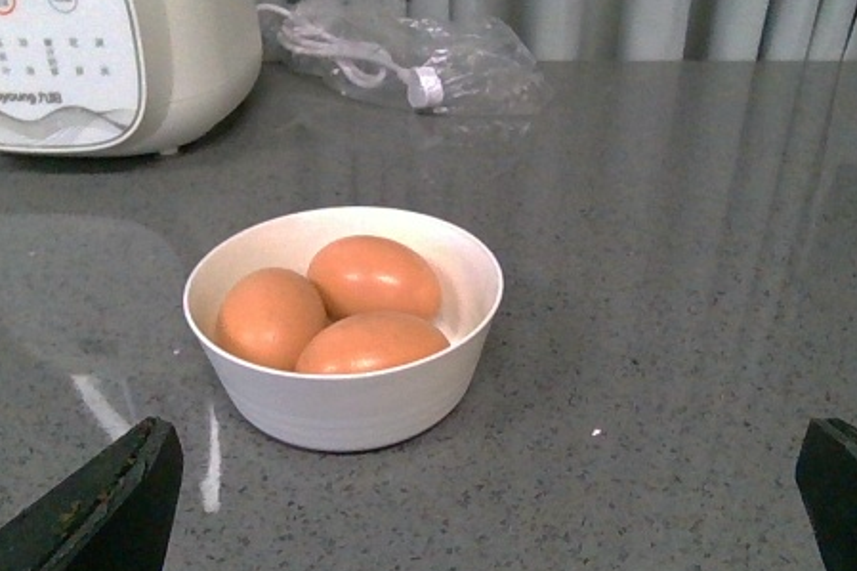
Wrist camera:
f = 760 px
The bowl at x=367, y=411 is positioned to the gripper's left.
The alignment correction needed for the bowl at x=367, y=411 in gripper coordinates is 2.4 cm to the left and 9.4 cm down.
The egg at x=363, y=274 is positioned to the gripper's left.
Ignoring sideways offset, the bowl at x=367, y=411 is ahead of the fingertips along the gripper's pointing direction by 11.6 cm.
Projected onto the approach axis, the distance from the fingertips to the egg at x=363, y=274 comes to 18.5 cm.
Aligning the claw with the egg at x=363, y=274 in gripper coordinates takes 2.9 cm to the left and 8.3 cm down.
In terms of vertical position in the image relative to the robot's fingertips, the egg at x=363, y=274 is further up.
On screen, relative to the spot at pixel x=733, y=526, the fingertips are higher.
